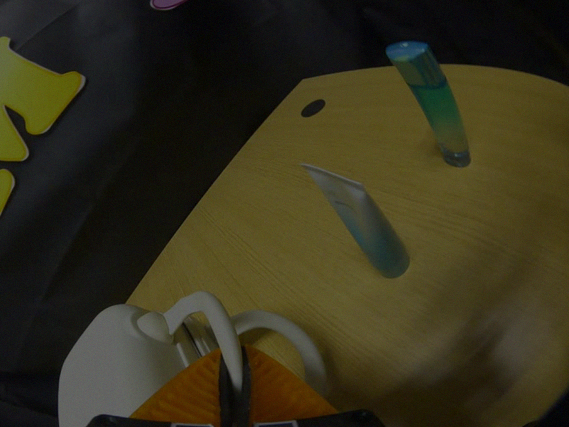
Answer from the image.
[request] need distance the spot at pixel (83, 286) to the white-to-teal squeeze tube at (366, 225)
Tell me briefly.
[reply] approx 54.1 centimetres
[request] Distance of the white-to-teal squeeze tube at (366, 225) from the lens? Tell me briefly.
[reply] Close to 15.6 centimetres.
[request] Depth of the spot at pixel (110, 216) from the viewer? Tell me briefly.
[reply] Somewhere near 41.4 centimetres.
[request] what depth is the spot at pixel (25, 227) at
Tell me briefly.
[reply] Estimated at 31.9 centimetres.
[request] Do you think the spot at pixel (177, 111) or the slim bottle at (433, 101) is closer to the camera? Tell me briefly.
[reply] Should be the slim bottle at (433, 101).
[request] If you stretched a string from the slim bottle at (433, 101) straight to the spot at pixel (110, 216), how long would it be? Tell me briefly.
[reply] roughly 51.0 centimetres
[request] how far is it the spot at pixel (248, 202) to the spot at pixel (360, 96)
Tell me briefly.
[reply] My estimate is 27.2 centimetres.
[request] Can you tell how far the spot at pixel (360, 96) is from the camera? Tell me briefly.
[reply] It's about 39.2 centimetres away.
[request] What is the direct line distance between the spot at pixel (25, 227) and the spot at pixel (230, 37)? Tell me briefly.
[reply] Just about 58.7 centimetres.
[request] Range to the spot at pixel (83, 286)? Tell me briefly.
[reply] The spot at pixel (83, 286) sits about 41.0 centimetres away.
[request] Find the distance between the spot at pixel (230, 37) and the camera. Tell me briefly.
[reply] The camera is 43.3 centimetres from the spot at pixel (230, 37).
